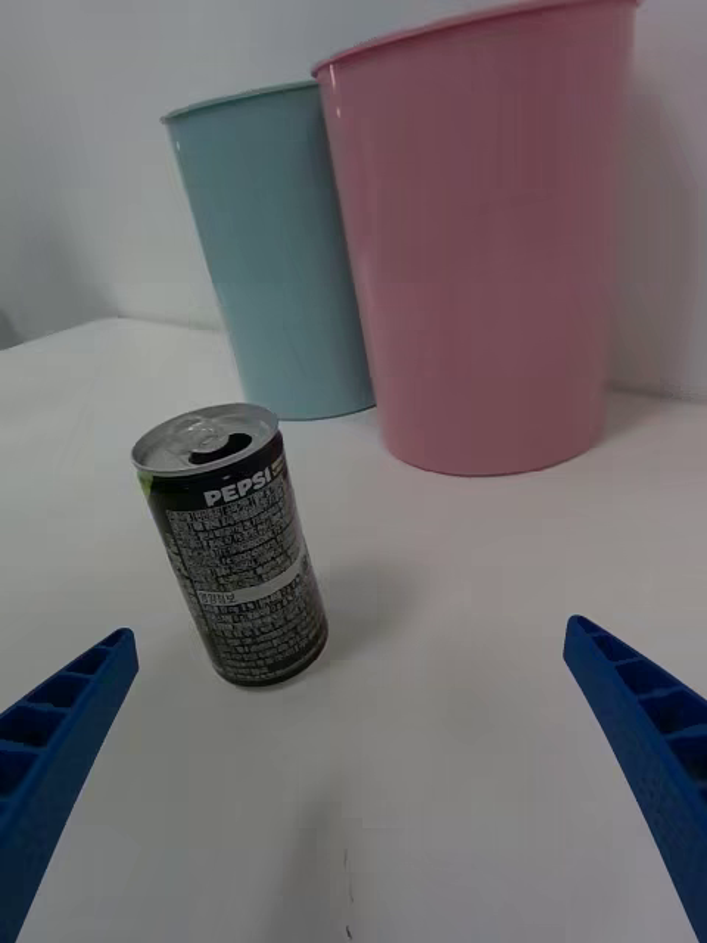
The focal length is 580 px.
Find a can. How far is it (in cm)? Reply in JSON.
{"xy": [236, 553], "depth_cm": 19.9}
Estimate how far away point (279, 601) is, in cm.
21.4
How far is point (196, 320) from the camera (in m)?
0.789
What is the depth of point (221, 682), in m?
0.239
